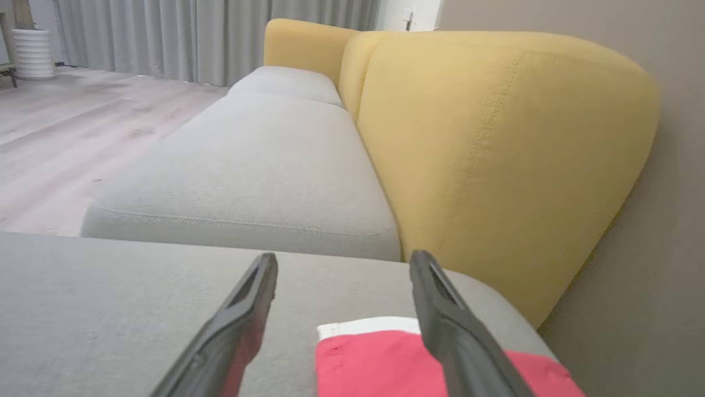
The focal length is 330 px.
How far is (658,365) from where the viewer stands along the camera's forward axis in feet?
1.534

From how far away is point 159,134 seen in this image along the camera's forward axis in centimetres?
182.4

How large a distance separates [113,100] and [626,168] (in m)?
2.863

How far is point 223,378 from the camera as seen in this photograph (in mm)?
64

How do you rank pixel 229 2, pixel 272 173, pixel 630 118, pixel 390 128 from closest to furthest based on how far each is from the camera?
pixel 630 118
pixel 272 173
pixel 390 128
pixel 229 2

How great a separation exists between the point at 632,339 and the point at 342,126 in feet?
3.111

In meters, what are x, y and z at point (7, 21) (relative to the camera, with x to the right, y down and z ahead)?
(-2.345, -1.219, 2.148)

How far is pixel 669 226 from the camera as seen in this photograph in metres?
0.487

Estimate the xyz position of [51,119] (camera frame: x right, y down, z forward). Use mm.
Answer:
(-1685, -446, 1785)

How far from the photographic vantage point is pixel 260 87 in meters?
1.606

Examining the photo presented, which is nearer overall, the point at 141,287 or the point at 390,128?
the point at 141,287

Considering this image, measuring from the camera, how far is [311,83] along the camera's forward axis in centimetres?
196.2

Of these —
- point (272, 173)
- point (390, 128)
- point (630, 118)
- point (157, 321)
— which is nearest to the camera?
point (157, 321)

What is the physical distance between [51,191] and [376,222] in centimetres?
124.7

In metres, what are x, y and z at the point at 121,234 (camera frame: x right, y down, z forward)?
(-0.367, 0.057, 0.501)

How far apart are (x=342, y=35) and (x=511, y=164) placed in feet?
7.784

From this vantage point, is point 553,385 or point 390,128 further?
point 390,128

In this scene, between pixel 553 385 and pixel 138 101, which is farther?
pixel 138 101

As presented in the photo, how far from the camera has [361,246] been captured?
571 millimetres

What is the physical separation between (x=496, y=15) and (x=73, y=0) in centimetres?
377.1

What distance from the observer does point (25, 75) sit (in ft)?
8.073

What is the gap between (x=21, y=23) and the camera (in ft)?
8.105

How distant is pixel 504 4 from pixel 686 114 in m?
0.731
